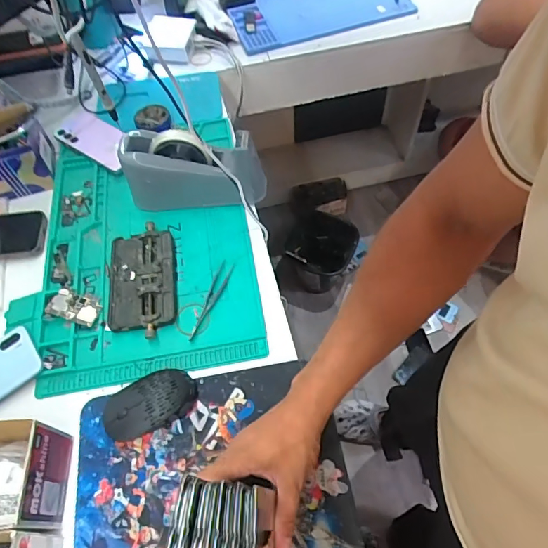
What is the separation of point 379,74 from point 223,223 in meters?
0.547

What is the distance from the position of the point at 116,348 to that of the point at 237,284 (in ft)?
0.594

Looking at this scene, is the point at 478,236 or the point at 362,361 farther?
the point at 362,361

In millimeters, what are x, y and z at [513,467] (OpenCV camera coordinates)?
(130, 105, 239)

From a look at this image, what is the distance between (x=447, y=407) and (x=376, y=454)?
0.937 metres

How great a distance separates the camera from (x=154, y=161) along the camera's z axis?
63.0 centimetres

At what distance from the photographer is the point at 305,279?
4.711 feet

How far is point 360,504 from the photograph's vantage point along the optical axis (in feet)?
3.664

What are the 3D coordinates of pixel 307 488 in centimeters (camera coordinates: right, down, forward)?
(3.6, 23.2, 47.6)

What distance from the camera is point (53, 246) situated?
667 mm

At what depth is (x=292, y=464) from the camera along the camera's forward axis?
16.62 inches

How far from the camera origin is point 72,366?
0.569m

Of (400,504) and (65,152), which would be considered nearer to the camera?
(65,152)

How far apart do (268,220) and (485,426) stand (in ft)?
4.336

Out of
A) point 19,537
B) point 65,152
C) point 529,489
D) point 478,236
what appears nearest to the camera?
point 529,489

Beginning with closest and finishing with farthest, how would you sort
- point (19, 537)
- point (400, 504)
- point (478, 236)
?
point (478, 236)
point (19, 537)
point (400, 504)

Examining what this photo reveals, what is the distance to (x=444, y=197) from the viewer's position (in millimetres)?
339

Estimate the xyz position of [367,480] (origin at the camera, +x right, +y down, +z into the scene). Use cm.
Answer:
(24.6, 54.4, 115.7)

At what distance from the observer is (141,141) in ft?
2.139

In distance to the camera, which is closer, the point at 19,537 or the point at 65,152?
the point at 19,537

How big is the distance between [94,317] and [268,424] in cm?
29.8

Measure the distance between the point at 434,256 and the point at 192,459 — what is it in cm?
34.7

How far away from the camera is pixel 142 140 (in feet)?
2.136
